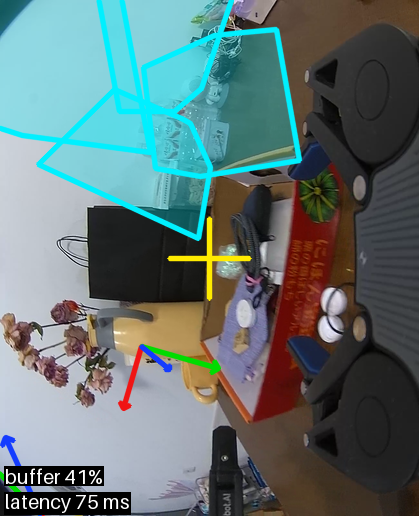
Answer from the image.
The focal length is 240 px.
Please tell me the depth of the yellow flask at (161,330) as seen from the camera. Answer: 507 millimeters
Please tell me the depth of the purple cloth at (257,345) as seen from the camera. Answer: 296 millimeters
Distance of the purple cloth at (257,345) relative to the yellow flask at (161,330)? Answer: 289 millimeters
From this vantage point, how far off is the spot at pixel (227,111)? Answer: 568 millimeters
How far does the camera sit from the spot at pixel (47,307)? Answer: 601 millimeters
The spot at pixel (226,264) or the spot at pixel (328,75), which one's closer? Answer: the spot at pixel (328,75)
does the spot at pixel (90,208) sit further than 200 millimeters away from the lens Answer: yes
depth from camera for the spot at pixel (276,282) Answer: 273 millimeters
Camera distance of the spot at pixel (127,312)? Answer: 461 millimeters
